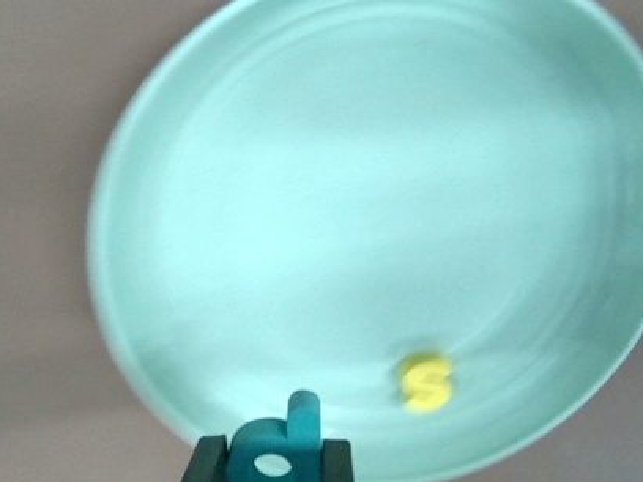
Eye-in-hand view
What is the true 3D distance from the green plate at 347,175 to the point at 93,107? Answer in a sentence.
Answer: That's roughly 0.086m.
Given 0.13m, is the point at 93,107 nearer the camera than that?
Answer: No
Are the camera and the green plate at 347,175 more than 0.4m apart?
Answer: No
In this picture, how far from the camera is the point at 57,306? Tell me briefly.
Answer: 0.224m.
